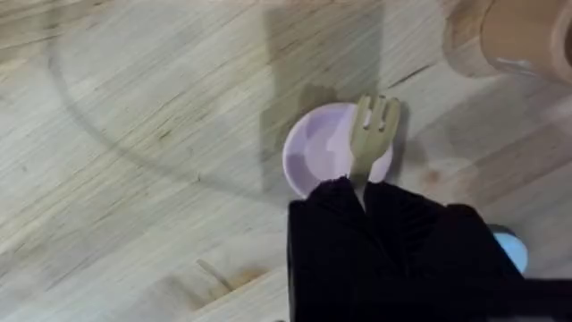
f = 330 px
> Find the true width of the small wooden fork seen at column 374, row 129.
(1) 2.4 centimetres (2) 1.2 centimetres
1
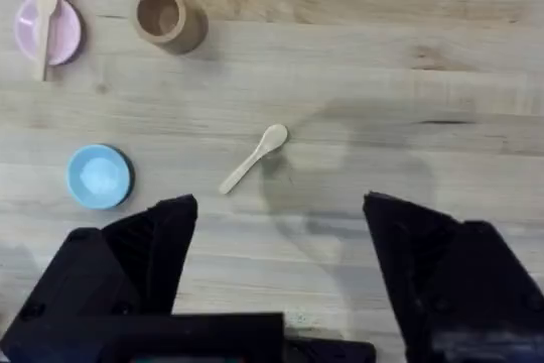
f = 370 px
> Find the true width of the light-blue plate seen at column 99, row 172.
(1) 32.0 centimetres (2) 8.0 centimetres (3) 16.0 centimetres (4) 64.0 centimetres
2
